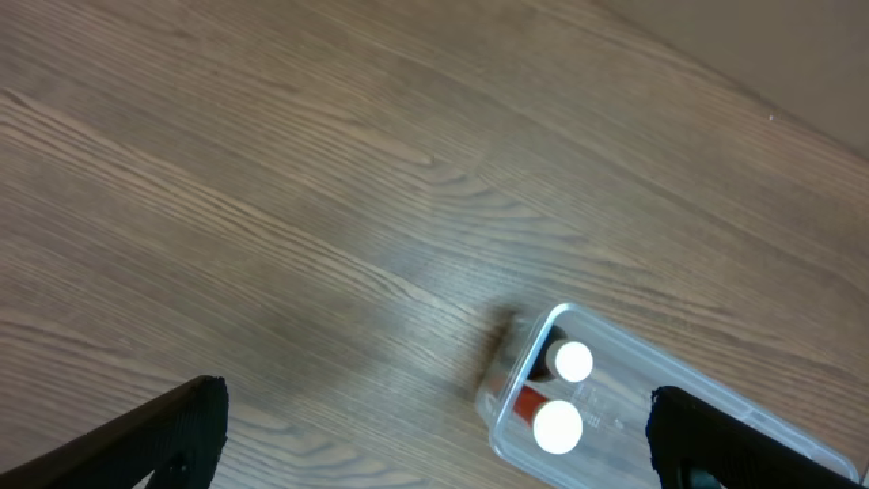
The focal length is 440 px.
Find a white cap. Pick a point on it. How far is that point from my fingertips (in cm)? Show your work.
Where the fingertips would meet: at (432, 402), depth ≈ 9.5 cm
White cap: at (557, 425), depth ≈ 29.2 cm
Forward = object depth − fingertip depth = 29.2 − 9.5 = 19.7 cm
Right of the fingertips ≈ 8.1 cm
Down from the fingertips ≈ 8.6 cm
Straight-line distance = √(forward² + right² + down²) = √(19.7² + 8.1² + 8.6²) = 23.0 cm
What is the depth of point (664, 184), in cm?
48.9
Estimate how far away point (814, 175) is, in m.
0.527
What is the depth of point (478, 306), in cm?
43.7
